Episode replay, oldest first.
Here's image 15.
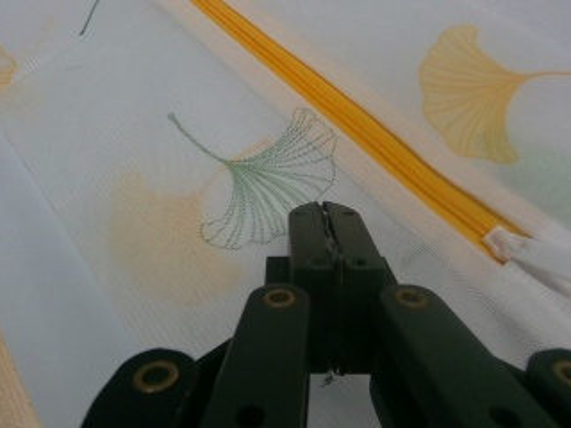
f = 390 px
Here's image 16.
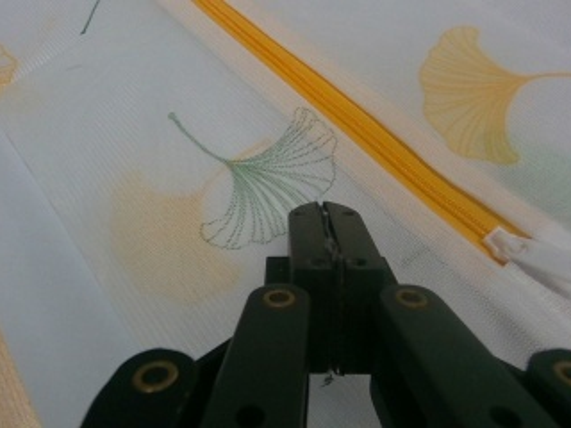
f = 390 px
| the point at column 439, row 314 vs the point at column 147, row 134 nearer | The point at column 439, row 314 |
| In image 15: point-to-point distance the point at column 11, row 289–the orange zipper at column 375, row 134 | 127 mm |
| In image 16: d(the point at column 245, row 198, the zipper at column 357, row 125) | 44 mm |
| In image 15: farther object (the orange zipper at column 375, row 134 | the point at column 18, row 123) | The point at column 18, row 123 |
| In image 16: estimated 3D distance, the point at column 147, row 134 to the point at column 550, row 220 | 130 mm |
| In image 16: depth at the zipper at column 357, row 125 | 127 mm |
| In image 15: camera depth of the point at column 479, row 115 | 123 mm |
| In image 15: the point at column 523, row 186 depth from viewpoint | 112 mm |
